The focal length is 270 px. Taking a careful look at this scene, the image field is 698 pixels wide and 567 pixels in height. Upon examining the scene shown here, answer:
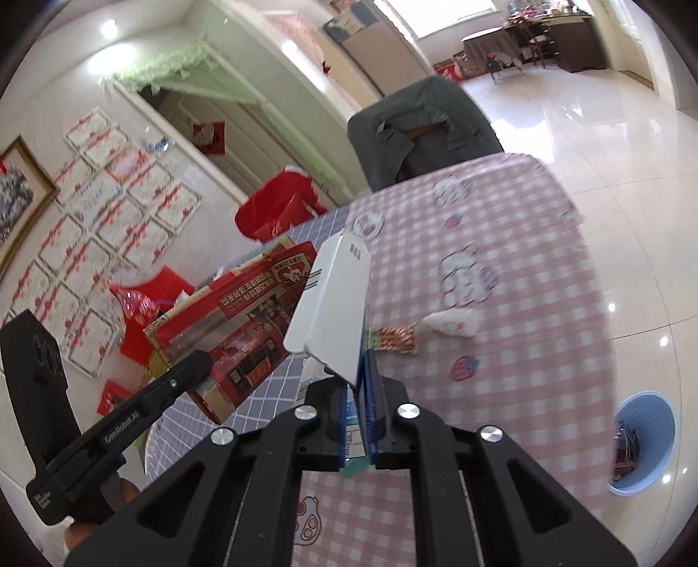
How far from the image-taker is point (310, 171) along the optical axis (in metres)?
2.22

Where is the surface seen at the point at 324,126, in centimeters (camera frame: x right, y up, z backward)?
(-22.4, 139.0, -192.6)

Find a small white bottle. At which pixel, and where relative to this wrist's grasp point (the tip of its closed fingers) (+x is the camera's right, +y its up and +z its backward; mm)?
(452, 324), offset (89, 9, -99)

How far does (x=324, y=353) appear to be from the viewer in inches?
3.62

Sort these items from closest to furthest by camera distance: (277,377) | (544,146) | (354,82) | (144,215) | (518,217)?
(518,217) → (277,377) → (144,215) → (544,146) → (354,82)

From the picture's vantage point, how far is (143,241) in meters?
1.01

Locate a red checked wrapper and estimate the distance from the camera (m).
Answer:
[391, 339], 0.284 m

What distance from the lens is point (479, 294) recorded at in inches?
9.90

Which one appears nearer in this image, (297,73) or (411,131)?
(411,131)

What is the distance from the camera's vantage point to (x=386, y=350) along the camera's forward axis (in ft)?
0.93

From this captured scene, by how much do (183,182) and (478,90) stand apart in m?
3.47

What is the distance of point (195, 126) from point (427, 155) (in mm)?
2106

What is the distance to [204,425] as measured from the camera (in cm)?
43.2

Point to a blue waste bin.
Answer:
[641, 445]

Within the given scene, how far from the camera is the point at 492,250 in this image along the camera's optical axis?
0.27 metres

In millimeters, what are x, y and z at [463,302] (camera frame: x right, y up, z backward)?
(114, -9, -259)

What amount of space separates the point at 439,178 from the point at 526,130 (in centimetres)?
192.6

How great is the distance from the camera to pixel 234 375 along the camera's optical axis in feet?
0.59

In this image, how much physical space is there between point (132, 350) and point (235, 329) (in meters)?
1.00

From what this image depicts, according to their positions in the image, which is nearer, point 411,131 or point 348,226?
point 348,226
